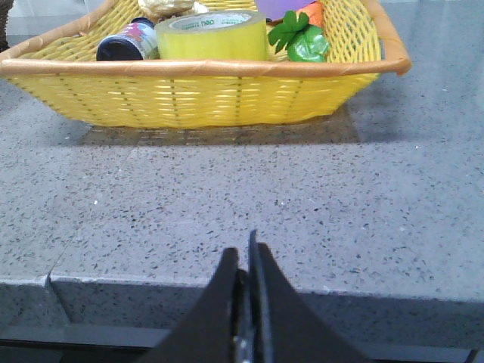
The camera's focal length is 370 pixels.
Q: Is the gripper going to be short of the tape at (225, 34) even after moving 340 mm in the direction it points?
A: No
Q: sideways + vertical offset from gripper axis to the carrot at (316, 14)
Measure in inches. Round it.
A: Right: 3 in; up: 4 in
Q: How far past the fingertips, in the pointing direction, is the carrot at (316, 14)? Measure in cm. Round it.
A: 37 cm
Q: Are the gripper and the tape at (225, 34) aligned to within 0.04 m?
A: No
